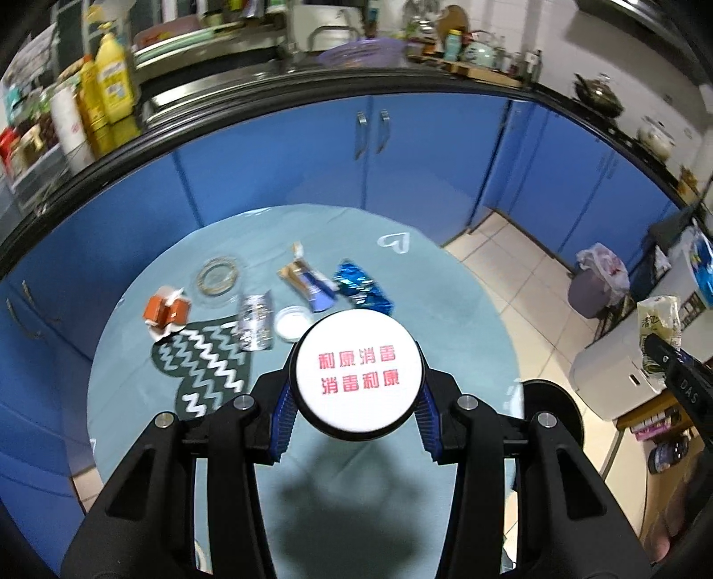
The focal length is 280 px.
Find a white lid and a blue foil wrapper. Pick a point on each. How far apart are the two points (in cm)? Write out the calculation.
White lid: pixel (355, 346), depth ≈ 9.0 cm
Blue foil wrapper: pixel (355, 284), depth ≈ 30.0 cm
Offset in the image plane ≈ 2.3 cm
Depth offset = 30.0 - 9.0 = 21.0 cm
Distance = √(offset in the image plane² + depth offset²) = √(2.3² + 21.0²) = 21.1 cm
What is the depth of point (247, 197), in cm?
42.3
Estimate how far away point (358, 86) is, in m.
0.399
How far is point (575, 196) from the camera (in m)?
0.965
